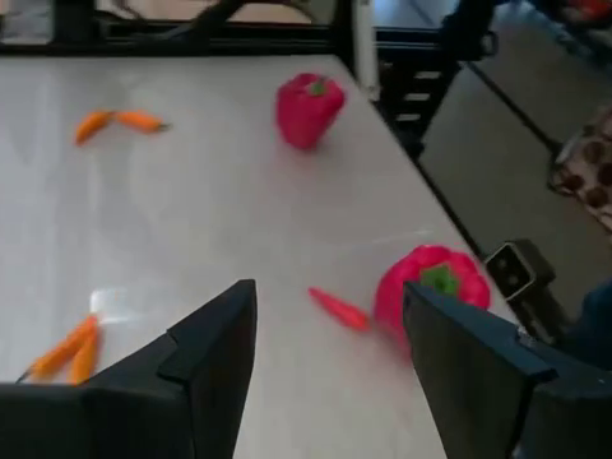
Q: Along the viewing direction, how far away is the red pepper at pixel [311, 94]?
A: It's roughly 42.8 cm from the lens.
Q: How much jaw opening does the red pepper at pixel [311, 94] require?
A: Just about 6.5 cm.
